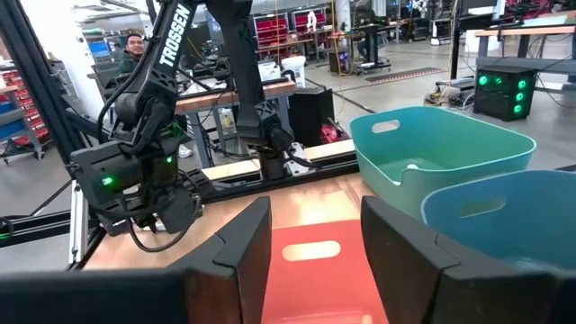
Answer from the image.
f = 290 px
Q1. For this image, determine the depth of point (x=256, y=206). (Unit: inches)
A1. 3.7

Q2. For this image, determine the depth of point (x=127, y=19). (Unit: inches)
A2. 166.9

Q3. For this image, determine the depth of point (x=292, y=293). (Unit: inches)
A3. 12.3

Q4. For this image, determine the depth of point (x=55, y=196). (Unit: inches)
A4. 103.8

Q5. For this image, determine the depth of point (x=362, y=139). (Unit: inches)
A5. 23.3

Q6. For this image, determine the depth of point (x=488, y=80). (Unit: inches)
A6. 116.2

